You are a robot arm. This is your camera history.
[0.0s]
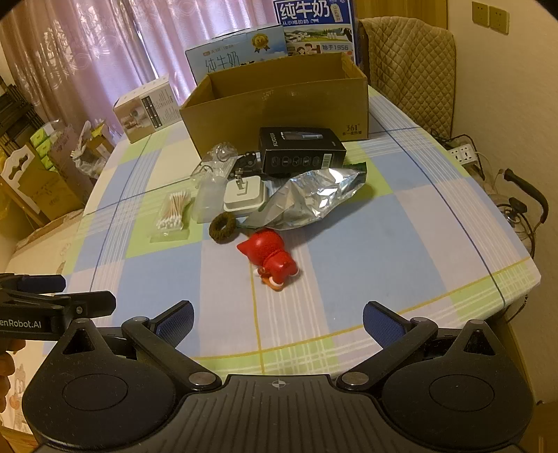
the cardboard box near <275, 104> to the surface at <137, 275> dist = 14in.
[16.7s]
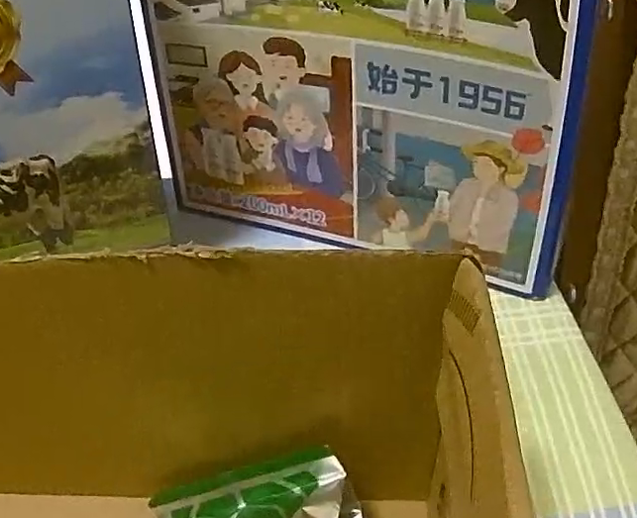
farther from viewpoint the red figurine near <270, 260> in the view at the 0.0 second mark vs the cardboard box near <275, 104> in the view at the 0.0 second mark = The cardboard box.
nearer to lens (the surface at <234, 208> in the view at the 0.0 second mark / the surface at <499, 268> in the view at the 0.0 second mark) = The surface at <499, 268> in the view at the 0.0 second mark.
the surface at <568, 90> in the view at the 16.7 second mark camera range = 12in.
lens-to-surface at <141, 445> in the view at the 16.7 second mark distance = 10in.
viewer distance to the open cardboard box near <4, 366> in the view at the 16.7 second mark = 9in.
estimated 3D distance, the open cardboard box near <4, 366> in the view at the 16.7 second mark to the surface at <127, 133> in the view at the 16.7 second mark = 6in.
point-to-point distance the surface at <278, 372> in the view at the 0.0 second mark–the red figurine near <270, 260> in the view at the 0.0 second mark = 5in.
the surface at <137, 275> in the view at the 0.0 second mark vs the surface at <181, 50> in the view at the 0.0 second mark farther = The surface at <181, 50> in the view at the 0.0 second mark.
